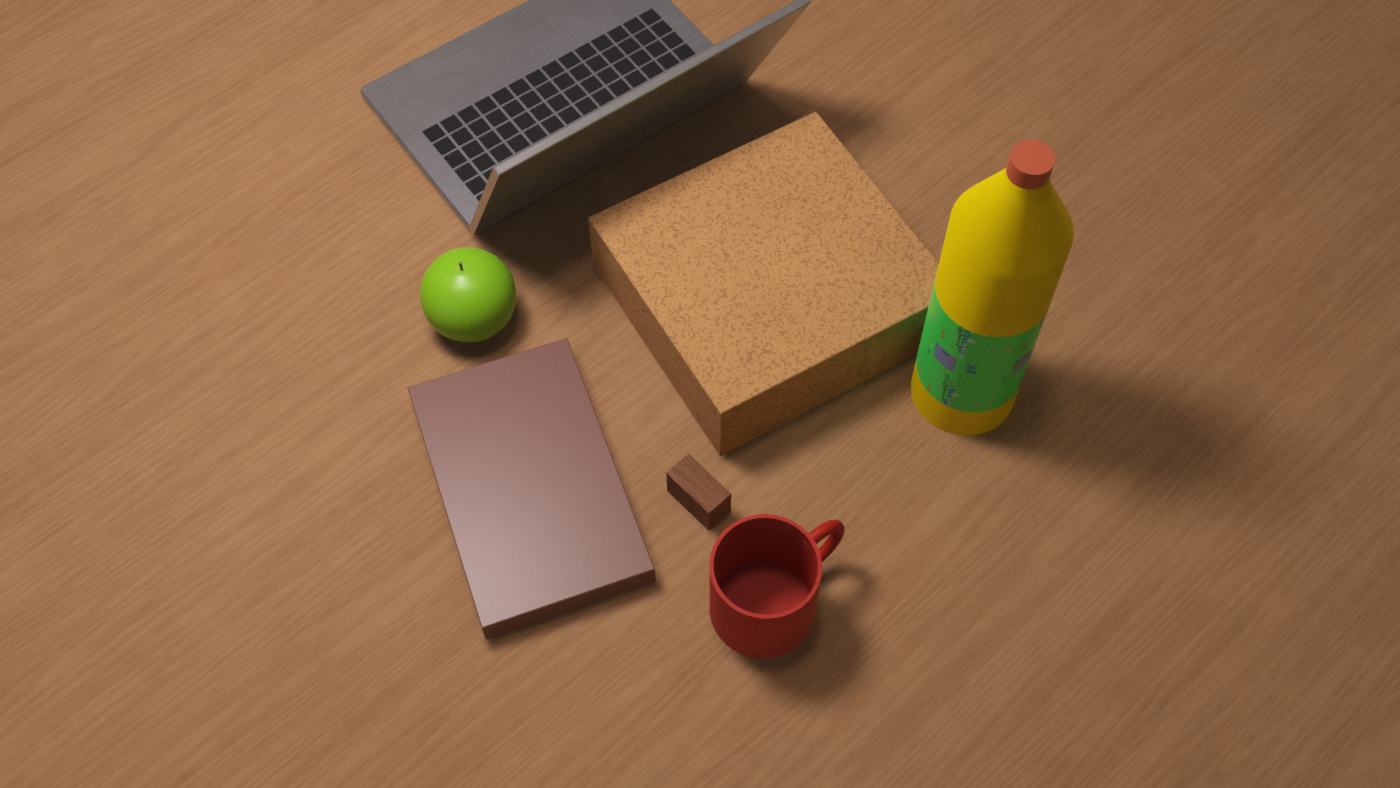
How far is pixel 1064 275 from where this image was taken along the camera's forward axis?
4.275ft

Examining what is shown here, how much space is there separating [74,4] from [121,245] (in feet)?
1.031

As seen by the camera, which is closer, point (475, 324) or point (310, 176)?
point (475, 324)

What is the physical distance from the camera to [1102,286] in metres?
1.297

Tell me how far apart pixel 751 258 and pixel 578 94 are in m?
0.289

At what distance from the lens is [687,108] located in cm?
135.8

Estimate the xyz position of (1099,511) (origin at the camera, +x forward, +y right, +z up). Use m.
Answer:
(1.188, 0.324, -0.095)

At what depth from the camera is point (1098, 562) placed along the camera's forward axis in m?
1.166

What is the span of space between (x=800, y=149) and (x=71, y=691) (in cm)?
73.6

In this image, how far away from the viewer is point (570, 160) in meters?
1.256

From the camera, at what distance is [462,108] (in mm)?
1387

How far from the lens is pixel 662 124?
136.0 cm

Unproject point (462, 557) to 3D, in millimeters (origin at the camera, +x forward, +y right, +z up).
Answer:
(1144, -185, -128)

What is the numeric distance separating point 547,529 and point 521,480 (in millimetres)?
49

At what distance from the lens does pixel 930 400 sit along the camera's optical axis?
120.4cm

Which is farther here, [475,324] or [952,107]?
[952,107]

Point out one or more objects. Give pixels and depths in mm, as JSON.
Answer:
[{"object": "box", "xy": [529, 488], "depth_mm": 1173}]

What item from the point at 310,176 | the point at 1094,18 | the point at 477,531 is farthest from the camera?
the point at 1094,18
